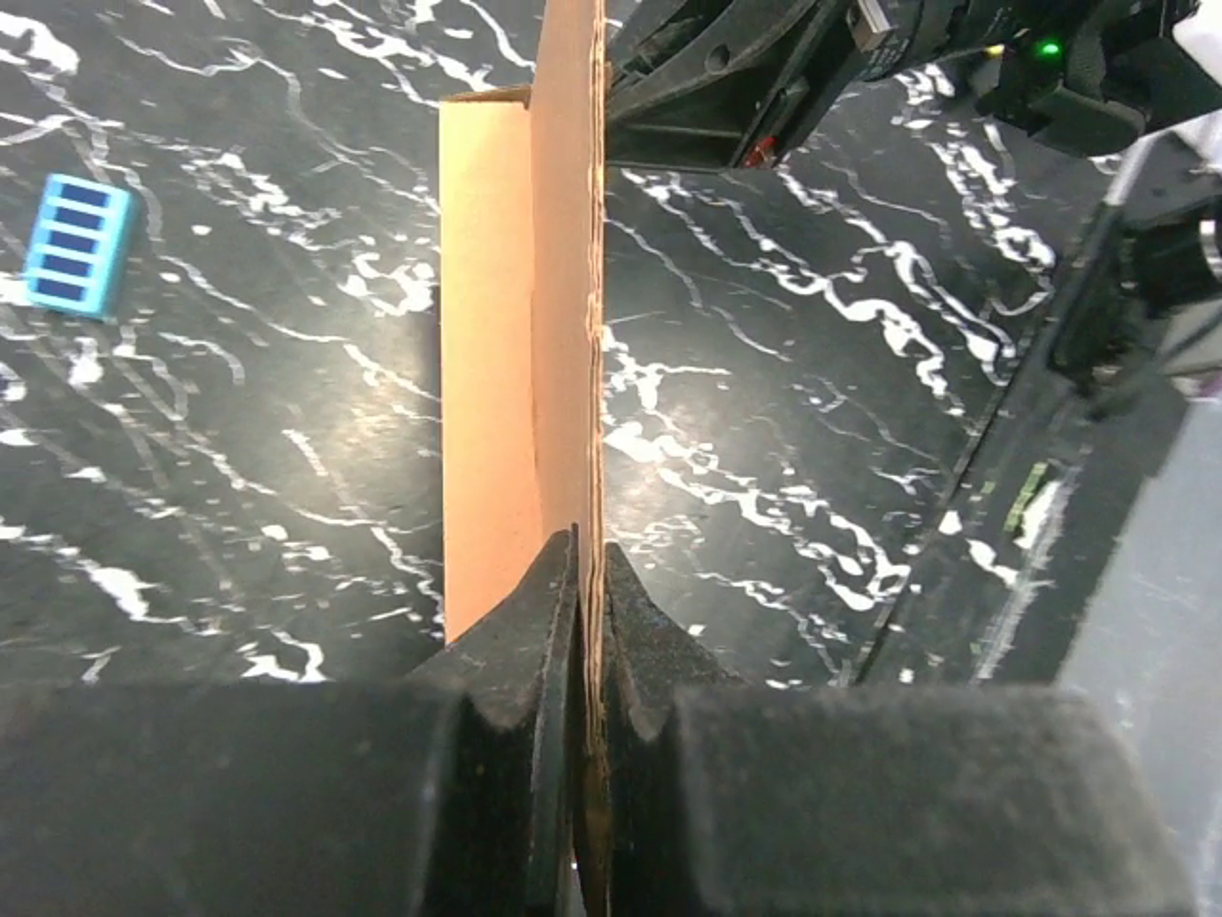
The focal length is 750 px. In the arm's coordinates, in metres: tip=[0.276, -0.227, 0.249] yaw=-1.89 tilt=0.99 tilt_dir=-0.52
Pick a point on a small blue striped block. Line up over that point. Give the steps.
Small blue striped block: at (79, 247)
Where the gripper would land: (515, 549)
Offset right in the image ≈ -0.169 m
Offset up in the image ≈ 0.129 m
Image right, in the arm's axes = (cos(yaw), sin(yaw)) = (cos(-1.89), sin(-1.89)) = (-0.314, -0.949)
Image up, in the arm's axes = (-sin(yaw), cos(yaw)) = (0.949, -0.314)
Move = offset right × image right + offset up × image up = -0.169 × (-0.314, -0.949) + 0.129 × (0.949, -0.314) = (0.175, 0.120) m
Target = tip + move = (0.276, -0.227) + (0.175, 0.120) = (0.451, -0.107) m
Length of the move = √(0.175² + 0.120²) = 0.212 m
Lined up to begin with (within 0.02 m)? 0.212 ≥ 0.02, so no
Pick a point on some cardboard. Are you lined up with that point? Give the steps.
Cardboard: at (520, 148)
Where the gripper would land: (515, 549)
Offset right in the image ≈ 0.002 m
Offset up in the image ≈ 0.133 m
Image right, in the arm's axes = (cos(yaw), sin(yaw)) = (cos(-1.89), sin(-1.89)) = (-0.314, -0.949)
Image up, in the arm's axes = (-sin(yaw), cos(yaw)) = (0.949, -0.314)
Move = offset right × image right + offset up × image up = 0.002 × (-0.314, -0.949) + 0.133 × (0.949, -0.314) = (0.126, -0.044) m
Target = tip + move = (0.276, -0.227) + (0.126, -0.044) = (0.402, -0.271) m
Length of the move = √(0.126² + (-0.044)²) = 0.133 m
Lined up (within 0.02 m)? 0.133 ≥ 0.02, so no
